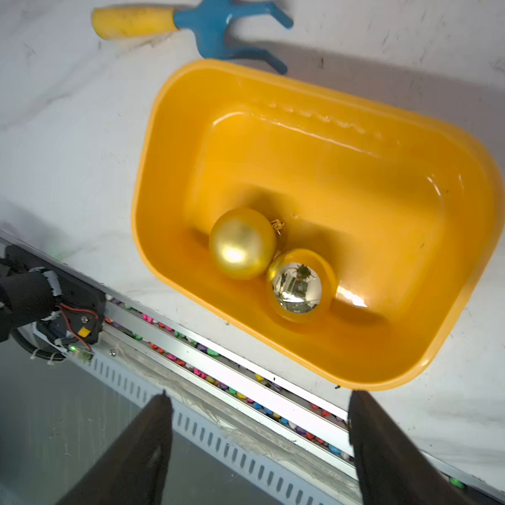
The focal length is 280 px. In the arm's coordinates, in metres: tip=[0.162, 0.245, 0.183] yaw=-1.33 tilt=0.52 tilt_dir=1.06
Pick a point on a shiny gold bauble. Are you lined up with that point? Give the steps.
Shiny gold bauble: pixel (297, 285)
Spot straight below the gripper: (329, 295)
Offset right in the image: about -0.025 m
Offset up in the image: about 0.006 m
Image right, in the arm's axes = (cos(yaw), sin(yaw)) = (cos(-1.33), sin(-1.33)) = (0.238, -0.971)
Image up, in the arm's axes = (-sin(yaw), cos(yaw)) = (0.971, 0.238)
Move = offset right * image right + offset up * image up = -0.025 * (0.238, -0.971) + 0.006 * (0.971, 0.238) = (0.000, 0.026) m
Goal = tip + move = (0.162, 0.245) + (0.000, 0.026) = (0.162, 0.271) m
Distance to move = sqrt(0.000^2 + 0.026^2) = 0.026 m
Lined up (within 0.02 m)? 0.026 >= 0.02, so no
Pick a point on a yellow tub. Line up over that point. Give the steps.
Yellow tub: pixel (471, 143)
Spot straight below the gripper: (329, 295)
Offset right in the image: about 0.078 m
Offset up in the image: about 0.097 m
Image right, in the arm's axes = (cos(yaw), sin(yaw)) = (cos(-1.33), sin(-1.33)) = (0.238, -0.971)
Image up, in the arm's axes = (-sin(yaw), cos(yaw)) = (0.971, 0.238)
Move = offset right * image right + offset up * image up = 0.078 * (0.238, -0.971) + 0.097 * (0.971, 0.238) = (0.113, -0.053) m
Goal = tip + move = (0.162, 0.245) + (0.113, -0.053) = (0.275, 0.192) m
Distance to move = sqrt(0.113^2 + (-0.053)^2) = 0.125 m
Already lined up (within 0.02 m)? 0.125 >= 0.02, so no
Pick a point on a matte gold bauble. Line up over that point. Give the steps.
Matte gold bauble: pixel (241, 242)
Spot straight below the gripper: (329, 295)
Offset right in the image: about -0.072 m
Offset up in the image: about 0.037 m
Image right, in the arm's axes = (cos(yaw), sin(yaw)) = (cos(-1.33), sin(-1.33)) = (0.238, -0.971)
Image up, in the arm's axes = (-sin(yaw), cos(yaw)) = (0.971, 0.238)
Move = offset right * image right + offset up * image up = -0.072 * (0.238, -0.971) + 0.037 * (0.971, 0.238) = (0.019, 0.079) m
Goal = tip + move = (0.162, 0.245) + (0.019, 0.079) = (0.181, 0.324) m
Distance to move = sqrt(0.019^2 + 0.079^2) = 0.081 m
Already lined up (within 0.02 m)? 0.081 >= 0.02, so no
